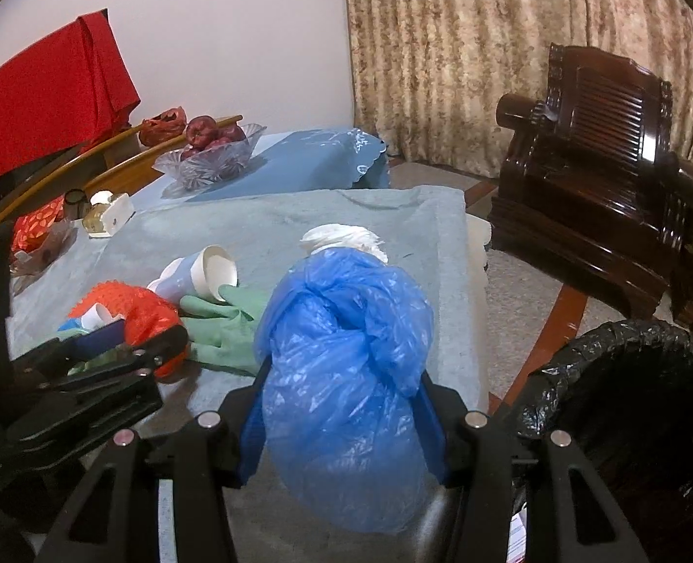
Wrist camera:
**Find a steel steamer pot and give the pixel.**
Not in view

**Which is nearer in depth, the knotted blue plastic bag or the spot at (x=550, y=97)?**
The knotted blue plastic bag

**The spot at (x=538, y=333) is how far from the camera? Answer in millimetres. A rough figure will do. Say it as you would aloud.**
Seven hundred seventy-nine millimetres

